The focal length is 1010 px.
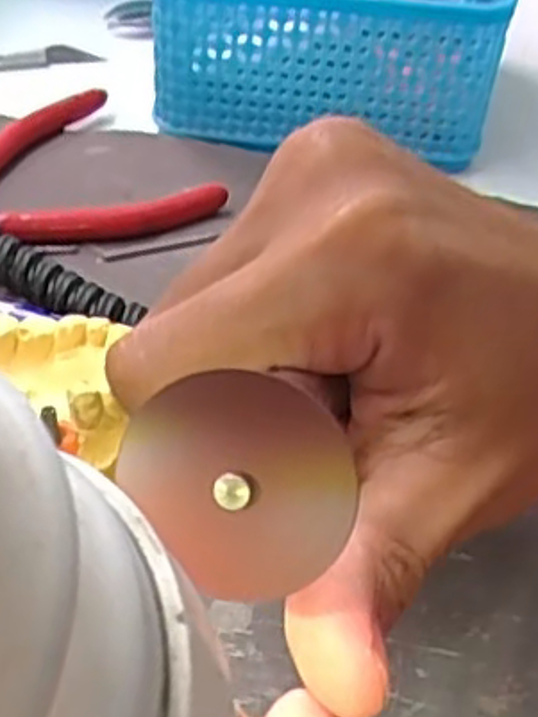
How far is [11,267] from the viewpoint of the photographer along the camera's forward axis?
317mm

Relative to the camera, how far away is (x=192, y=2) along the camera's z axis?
0.369 meters

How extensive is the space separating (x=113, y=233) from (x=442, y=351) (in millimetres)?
194

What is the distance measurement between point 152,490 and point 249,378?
0.067 ft

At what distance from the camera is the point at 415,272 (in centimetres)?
17.1

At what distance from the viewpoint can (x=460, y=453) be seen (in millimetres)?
182

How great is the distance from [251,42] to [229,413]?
0.891ft

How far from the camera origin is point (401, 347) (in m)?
0.173

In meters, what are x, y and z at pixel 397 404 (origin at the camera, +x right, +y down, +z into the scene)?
(0.023, 0.009, 0.181)

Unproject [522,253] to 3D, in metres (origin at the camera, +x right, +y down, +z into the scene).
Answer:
(0.048, -0.019, 0.199)

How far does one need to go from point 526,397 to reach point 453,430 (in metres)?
0.019

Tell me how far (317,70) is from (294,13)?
0.89 inches

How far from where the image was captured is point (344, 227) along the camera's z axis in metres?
0.169

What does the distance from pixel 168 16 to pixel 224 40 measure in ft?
0.069

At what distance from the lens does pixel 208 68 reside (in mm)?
384

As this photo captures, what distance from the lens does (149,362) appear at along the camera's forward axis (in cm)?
17.6

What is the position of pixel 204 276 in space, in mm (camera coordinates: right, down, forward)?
(-12, -15, 193)

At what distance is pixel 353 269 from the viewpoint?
169 millimetres
